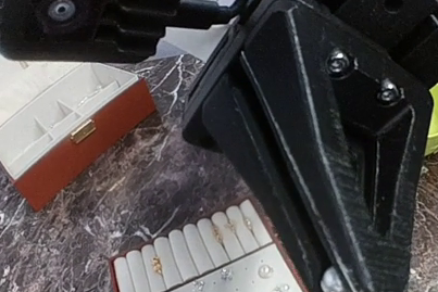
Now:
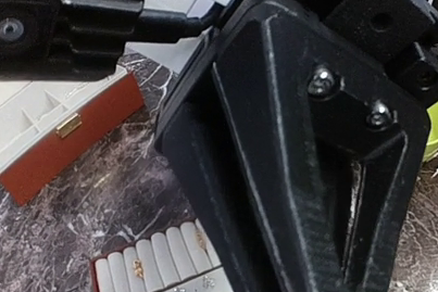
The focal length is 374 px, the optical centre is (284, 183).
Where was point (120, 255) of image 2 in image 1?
[138, 253]
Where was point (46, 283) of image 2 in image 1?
[64, 284]
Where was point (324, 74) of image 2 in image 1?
[340, 55]
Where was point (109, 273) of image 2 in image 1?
[128, 270]
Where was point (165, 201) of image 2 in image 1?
[181, 200]
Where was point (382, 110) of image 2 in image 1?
[390, 86]
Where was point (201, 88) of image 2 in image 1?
[227, 70]
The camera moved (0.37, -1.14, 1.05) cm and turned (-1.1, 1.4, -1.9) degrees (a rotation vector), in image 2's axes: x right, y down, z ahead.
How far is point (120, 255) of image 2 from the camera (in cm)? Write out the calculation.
Same point in image 1: (138, 253)
Lens distortion: too large to triangulate
Estimated depth ≈ 31.6 cm
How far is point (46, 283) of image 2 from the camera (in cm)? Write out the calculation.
Same point in image 1: (64, 284)
Lens distortion: too large to triangulate
Estimated depth ≈ 32.4 cm
